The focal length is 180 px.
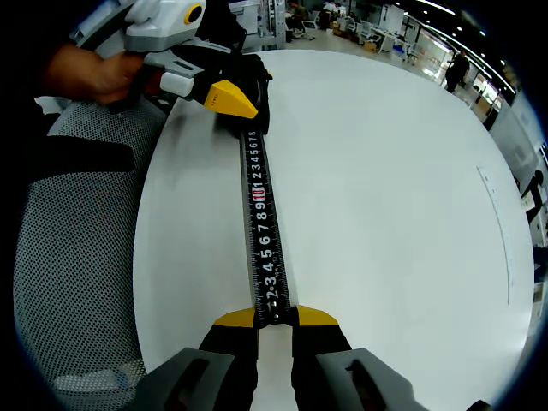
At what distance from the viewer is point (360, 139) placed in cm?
18.5

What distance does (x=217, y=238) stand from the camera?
0.494ft

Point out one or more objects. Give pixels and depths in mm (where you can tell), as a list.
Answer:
- mesh chair seat (76, 257)
- numbered blade (262, 224): 131 mm
- case (247, 85): 153 mm

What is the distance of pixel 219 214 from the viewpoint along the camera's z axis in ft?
0.519

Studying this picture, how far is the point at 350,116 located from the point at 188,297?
0.913 ft

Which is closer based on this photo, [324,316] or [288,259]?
[324,316]

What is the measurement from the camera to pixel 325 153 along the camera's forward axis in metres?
0.177

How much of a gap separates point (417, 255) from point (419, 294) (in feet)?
0.130

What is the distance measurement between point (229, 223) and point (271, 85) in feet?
0.766

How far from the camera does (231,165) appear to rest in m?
0.177

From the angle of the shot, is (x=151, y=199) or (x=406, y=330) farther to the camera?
(x=151, y=199)

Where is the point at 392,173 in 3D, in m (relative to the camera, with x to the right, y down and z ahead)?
(0.130, -0.050, 0.167)

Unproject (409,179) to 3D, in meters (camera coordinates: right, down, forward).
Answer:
(0.155, -0.045, 0.164)

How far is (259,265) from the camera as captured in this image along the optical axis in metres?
0.120

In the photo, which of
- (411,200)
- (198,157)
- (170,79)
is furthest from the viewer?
(198,157)

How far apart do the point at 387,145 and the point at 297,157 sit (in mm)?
121

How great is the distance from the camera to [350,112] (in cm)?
20.3

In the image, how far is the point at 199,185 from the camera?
0.561ft
